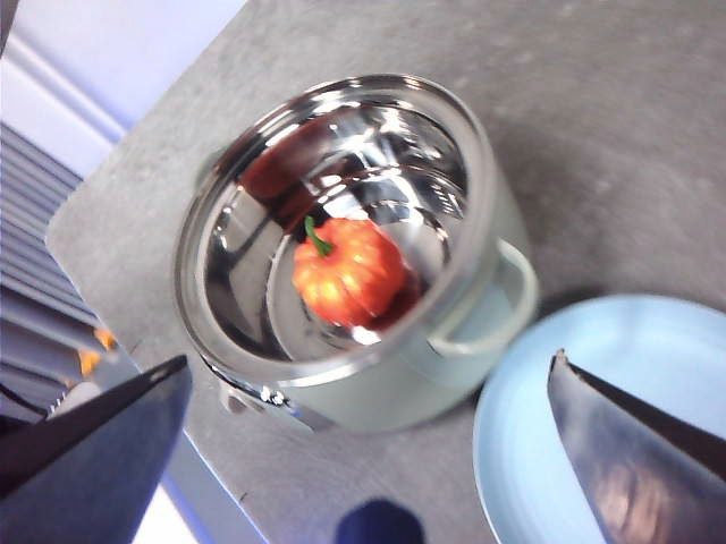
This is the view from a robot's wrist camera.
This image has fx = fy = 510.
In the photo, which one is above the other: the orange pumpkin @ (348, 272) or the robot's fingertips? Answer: the orange pumpkin @ (348, 272)
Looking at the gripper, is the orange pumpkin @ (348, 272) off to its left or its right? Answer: left
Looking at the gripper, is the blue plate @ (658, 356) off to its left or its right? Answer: right
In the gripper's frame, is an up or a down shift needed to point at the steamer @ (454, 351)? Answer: down
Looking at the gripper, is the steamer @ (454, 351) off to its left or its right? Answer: right
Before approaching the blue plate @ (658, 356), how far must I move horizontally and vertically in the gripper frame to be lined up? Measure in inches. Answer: 7.4 in right; 4.1 in down
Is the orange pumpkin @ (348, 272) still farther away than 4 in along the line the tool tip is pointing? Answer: yes
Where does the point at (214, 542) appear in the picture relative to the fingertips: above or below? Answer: below
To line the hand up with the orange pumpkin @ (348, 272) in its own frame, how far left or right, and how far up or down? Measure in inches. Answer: 0.6 in left; 2.2 in down
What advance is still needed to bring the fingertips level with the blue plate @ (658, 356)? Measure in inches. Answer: 7.1 in
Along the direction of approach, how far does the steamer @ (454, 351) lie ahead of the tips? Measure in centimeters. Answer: 12.8 cm
